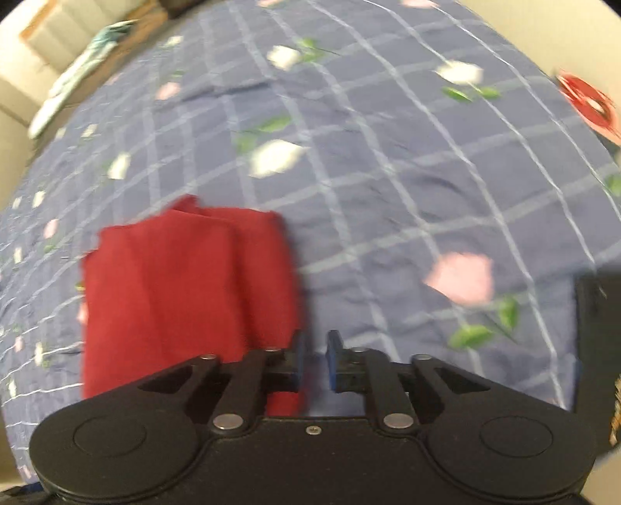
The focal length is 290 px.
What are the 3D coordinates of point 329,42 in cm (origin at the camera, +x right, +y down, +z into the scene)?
(2.1, -30.2, 30.2)

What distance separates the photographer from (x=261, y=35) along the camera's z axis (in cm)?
34.6

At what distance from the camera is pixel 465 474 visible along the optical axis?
0.120 ft

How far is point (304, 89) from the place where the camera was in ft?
0.963

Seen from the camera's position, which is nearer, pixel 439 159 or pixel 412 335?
pixel 412 335

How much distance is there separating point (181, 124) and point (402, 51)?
311 millimetres

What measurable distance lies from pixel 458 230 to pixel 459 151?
0.079 meters

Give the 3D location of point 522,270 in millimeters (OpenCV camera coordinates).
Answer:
(164, 2, 186)

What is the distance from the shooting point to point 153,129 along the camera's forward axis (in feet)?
1.178

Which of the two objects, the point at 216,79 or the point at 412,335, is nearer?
the point at 412,335

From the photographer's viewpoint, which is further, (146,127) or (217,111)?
(146,127)

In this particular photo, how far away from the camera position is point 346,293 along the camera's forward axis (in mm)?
226

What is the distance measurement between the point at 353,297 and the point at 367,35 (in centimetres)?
34.0

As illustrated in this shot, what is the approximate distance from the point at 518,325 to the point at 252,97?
37.4cm

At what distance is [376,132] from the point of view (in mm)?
254

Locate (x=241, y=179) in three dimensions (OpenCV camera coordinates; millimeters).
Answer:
(-73, -90, 279)

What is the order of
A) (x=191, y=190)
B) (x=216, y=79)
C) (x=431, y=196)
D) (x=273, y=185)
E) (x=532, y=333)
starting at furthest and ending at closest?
(x=216, y=79) → (x=191, y=190) → (x=273, y=185) → (x=431, y=196) → (x=532, y=333)

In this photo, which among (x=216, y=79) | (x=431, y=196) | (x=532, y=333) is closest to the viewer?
(x=532, y=333)

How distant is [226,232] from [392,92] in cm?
22.7

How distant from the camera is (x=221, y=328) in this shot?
0.199m

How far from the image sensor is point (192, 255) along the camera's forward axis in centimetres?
21.3

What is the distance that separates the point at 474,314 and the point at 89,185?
597 mm

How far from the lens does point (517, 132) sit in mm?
208
